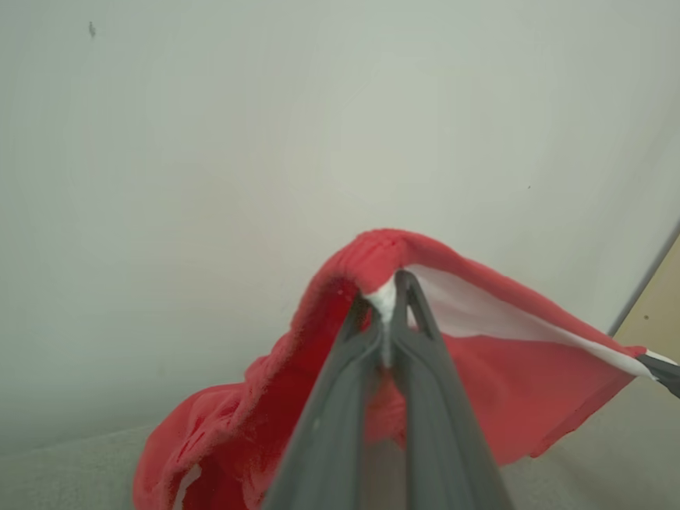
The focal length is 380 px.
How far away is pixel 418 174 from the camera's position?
0.48 m

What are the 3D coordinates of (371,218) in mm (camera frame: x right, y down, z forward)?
(42, -45, 481)

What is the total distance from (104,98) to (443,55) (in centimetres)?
33.8

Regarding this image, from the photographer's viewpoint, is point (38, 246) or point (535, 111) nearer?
point (38, 246)

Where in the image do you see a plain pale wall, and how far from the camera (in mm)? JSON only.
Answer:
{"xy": [193, 132], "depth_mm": 346}

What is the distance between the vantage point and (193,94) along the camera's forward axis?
0.33 metres

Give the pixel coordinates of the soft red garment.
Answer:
(504, 366)

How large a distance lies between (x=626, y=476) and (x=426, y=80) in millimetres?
489

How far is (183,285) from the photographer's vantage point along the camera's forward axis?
0.40m

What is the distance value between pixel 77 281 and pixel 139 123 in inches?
5.94

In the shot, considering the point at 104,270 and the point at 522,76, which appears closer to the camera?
the point at 104,270

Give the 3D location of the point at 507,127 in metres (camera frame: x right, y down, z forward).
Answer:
(0.239, -0.183, 0.522)

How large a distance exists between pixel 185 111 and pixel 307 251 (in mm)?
191

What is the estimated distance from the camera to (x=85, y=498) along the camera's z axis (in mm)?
237

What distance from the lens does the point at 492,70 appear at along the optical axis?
467 mm

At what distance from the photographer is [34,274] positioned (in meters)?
0.33

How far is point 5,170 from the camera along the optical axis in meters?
0.30

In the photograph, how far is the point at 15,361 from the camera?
0.35 meters
